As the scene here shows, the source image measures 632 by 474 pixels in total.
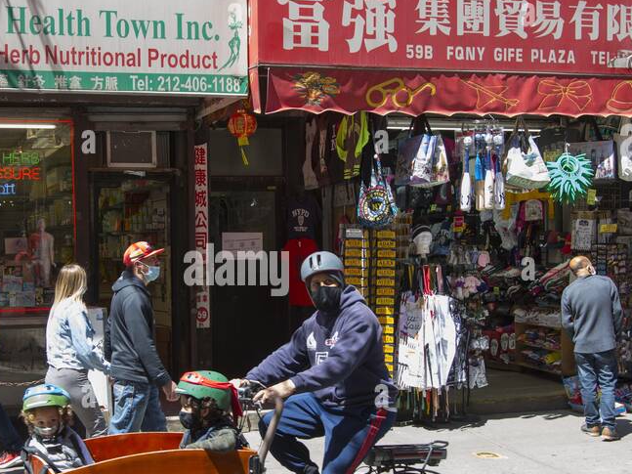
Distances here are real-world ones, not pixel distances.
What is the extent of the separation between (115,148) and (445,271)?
12.5 feet

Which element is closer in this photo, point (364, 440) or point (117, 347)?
point (364, 440)

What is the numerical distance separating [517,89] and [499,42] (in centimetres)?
50

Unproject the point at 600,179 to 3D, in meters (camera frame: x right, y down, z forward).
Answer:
(3.06, -0.61, 11.67)

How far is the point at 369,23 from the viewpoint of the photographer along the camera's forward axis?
10.4m

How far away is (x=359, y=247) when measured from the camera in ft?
35.7

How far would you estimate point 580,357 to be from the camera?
10.7 metres

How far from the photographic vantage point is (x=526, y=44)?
10995mm

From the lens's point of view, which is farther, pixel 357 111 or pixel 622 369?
pixel 622 369

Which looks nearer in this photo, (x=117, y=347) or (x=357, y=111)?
(x=117, y=347)

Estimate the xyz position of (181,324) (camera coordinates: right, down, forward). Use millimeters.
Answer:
(-1547, 1008, 11914)

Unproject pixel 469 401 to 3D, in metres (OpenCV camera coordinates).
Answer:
(1.68, 1.80, 11.54)

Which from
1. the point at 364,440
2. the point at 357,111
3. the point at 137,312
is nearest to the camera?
the point at 364,440

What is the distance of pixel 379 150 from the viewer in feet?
35.3

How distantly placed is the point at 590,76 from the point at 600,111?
0.38 meters

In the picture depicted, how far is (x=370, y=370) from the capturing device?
18.4 ft

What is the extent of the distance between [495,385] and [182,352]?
3.77m

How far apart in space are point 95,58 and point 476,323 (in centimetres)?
475

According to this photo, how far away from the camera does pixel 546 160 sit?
454 inches

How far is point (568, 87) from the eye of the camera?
1108cm

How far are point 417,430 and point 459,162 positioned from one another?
2.82m

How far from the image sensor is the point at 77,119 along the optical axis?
36.1 ft

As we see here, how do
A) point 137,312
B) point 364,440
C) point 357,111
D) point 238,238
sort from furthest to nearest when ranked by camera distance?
point 238,238
point 357,111
point 137,312
point 364,440
